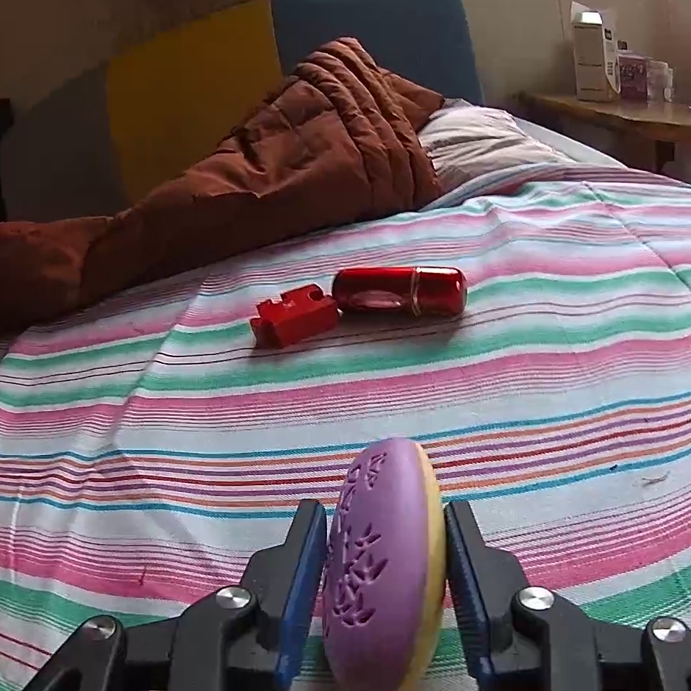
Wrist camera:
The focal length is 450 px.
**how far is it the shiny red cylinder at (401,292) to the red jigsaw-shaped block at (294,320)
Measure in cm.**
5.8 centimeters

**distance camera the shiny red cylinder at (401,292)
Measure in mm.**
230 millimeters

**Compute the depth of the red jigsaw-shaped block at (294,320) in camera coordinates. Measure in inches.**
9.3 inches

